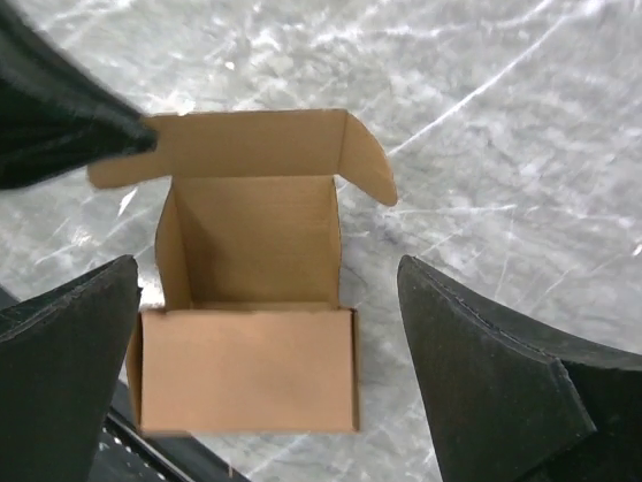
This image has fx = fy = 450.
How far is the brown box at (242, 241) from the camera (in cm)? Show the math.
Real size ~ 15.9 cm
Edges: (242, 113), (244, 431)
Size in the image = sqrt((244 - 242)**2 + (431 - 113)**2) = 318 px
Distance from the camera = focal length * real size / size in the image = 450 * 15.9 / 318 = 22.5 cm
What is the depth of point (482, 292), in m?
0.315
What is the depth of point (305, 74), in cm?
36.4
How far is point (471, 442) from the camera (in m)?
0.092
